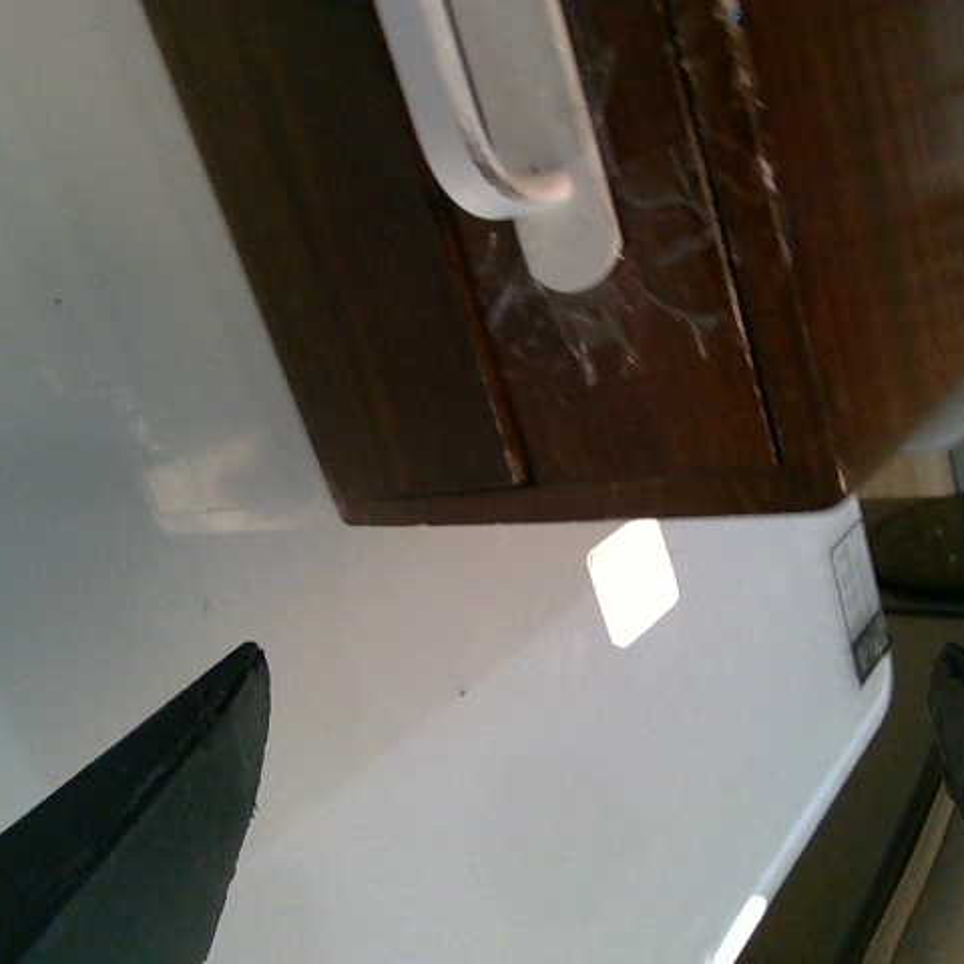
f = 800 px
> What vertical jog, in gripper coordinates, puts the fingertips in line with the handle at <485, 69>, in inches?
2.4 up
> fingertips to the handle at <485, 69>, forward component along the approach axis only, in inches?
5.3
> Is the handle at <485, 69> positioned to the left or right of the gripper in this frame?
left
